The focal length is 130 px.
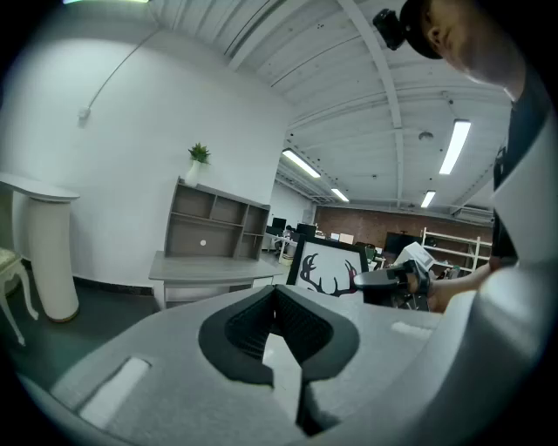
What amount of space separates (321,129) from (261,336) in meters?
2.790

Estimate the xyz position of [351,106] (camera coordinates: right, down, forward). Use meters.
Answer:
(1.054, -1.642, 1.379)

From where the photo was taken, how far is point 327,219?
5774mm

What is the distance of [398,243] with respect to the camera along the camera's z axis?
153.67 inches

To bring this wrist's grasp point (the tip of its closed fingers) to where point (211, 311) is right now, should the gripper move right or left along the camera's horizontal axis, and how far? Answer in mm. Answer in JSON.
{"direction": "left", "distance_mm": 48}

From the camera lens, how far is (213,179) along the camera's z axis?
1.075 meters

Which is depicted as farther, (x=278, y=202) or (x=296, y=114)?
(x=278, y=202)

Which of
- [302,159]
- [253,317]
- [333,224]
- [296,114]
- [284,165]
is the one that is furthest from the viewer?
[333,224]

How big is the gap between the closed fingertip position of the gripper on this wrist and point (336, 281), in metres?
0.161

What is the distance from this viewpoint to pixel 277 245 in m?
4.925

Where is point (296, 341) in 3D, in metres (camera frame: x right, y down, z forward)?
(0.013, 0.085, 0.074)

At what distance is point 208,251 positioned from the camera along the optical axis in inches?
44.24

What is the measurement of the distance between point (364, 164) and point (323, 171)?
126.5 centimetres

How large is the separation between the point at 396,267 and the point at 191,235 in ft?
4.132

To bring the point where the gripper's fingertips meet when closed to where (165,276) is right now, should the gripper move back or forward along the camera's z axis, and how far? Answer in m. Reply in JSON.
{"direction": "forward", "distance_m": 0.452}

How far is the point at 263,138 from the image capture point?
4.513ft

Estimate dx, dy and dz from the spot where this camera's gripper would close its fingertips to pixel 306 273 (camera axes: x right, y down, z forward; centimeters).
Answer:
(4.5, 4.7, 12.5)

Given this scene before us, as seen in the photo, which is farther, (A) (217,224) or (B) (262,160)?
(B) (262,160)

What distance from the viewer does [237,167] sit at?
1.217m

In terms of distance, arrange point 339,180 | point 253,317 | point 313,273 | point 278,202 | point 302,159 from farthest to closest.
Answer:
point 278,202, point 339,180, point 302,159, point 313,273, point 253,317

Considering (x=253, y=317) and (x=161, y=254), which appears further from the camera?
(x=161, y=254)

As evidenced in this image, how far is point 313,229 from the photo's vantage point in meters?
3.324

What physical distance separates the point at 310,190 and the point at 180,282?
16.441 feet

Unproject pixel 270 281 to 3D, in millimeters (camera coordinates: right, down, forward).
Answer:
(-66, 547, 1115)

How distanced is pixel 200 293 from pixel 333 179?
4502mm

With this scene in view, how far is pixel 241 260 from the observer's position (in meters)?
1.243

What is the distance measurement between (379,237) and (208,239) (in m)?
5.966
